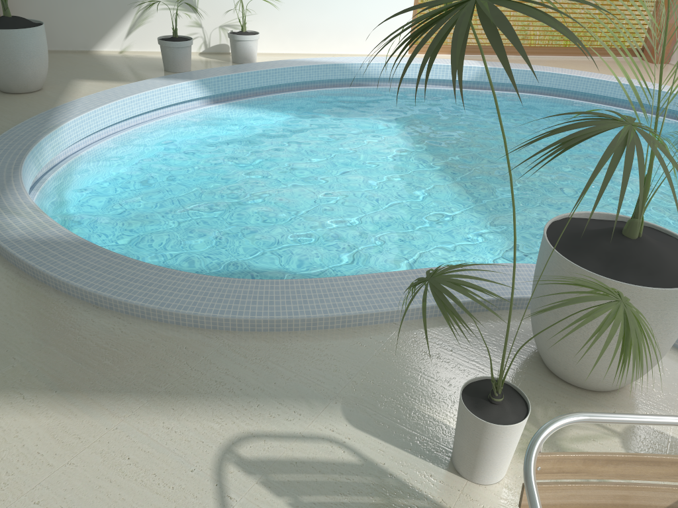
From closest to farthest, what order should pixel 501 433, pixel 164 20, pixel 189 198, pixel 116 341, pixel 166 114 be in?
pixel 501 433 < pixel 116 341 < pixel 189 198 < pixel 166 114 < pixel 164 20

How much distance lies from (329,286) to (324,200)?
1.83m

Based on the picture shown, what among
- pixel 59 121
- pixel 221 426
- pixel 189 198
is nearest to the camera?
pixel 221 426

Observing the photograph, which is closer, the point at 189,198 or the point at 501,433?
the point at 501,433

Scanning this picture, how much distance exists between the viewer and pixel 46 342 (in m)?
2.70

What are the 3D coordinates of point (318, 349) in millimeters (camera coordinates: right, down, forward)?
(-99, 452, 2776)

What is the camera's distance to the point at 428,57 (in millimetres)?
1303

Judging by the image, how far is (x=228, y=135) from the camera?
19.8ft

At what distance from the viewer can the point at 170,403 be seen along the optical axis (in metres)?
2.42

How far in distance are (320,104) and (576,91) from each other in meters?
3.63

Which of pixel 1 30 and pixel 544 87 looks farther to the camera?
pixel 544 87

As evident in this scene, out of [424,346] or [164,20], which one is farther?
[164,20]

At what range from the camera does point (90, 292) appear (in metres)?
2.94

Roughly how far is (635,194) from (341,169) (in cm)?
267

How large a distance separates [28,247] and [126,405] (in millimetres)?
1378

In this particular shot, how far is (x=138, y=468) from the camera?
214cm

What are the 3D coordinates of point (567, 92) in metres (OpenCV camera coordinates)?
(3.16, -2.24, 8.14)

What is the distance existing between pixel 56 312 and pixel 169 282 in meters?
0.55

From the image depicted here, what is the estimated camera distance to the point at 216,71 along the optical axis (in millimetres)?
6948

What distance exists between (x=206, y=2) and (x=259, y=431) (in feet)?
22.7

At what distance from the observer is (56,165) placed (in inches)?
201

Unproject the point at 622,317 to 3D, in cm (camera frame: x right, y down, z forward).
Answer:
(83, 19, 173)

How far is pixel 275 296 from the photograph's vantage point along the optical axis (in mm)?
2992
